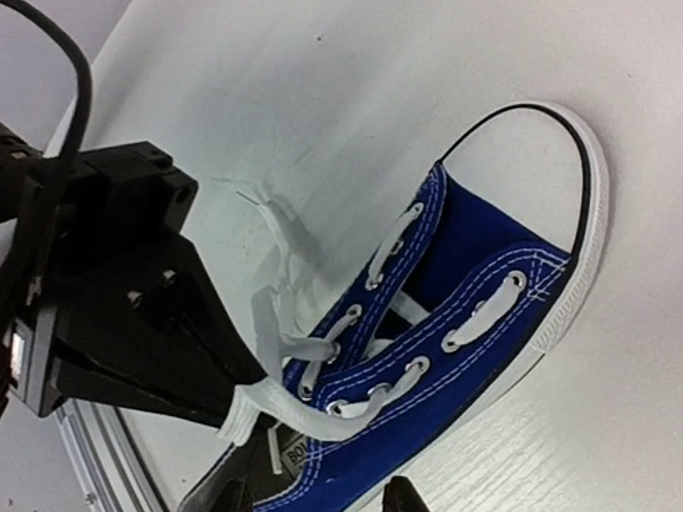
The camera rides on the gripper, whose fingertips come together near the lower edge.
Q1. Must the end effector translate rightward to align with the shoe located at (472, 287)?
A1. Yes

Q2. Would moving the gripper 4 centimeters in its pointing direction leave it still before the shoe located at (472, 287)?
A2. Yes

